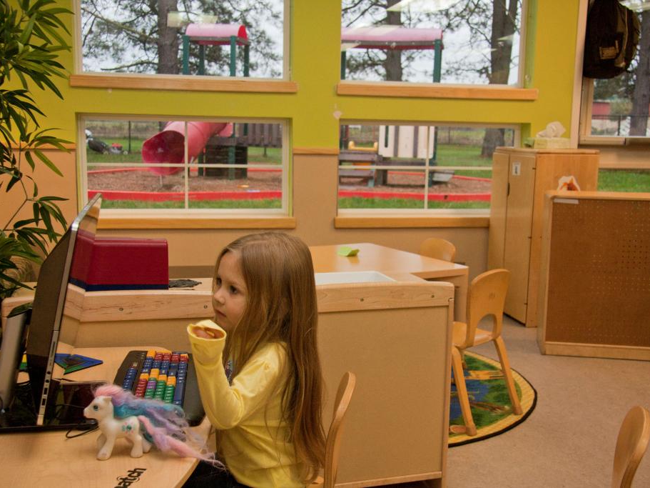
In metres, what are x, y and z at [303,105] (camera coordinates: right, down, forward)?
(-0.16, -1.00, 5.28)

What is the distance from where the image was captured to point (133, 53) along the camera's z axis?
518 centimetres

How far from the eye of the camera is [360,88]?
17.5ft

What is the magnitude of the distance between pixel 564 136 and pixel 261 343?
460 centimetres

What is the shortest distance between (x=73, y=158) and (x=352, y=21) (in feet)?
7.40

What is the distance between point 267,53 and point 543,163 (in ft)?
6.93

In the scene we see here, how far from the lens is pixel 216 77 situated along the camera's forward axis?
5.24 meters

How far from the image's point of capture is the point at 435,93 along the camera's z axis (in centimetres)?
545

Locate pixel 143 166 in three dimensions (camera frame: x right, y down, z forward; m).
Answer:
(-1.34, -0.57, 5.35)

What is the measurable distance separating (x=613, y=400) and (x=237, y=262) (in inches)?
113

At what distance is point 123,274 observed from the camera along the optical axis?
7.19 ft

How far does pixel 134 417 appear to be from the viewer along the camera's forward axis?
4.54ft

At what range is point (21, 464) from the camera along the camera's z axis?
1.35 metres

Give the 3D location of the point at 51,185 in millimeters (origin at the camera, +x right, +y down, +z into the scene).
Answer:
(-1876, -402, 5006)

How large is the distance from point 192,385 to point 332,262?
2.04 meters

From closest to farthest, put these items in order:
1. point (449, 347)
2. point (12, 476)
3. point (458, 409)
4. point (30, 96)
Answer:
point (12, 476)
point (449, 347)
point (458, 409)
point (30, 96)

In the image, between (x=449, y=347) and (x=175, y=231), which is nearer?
(x=449, y=347)

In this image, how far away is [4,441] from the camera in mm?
1451

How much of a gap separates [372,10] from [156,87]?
170cm

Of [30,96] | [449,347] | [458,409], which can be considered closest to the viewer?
[449,347]

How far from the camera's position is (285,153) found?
17.9 ft

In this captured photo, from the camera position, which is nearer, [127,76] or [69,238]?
[69,238]

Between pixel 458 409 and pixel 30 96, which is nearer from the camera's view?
pixel 458 409
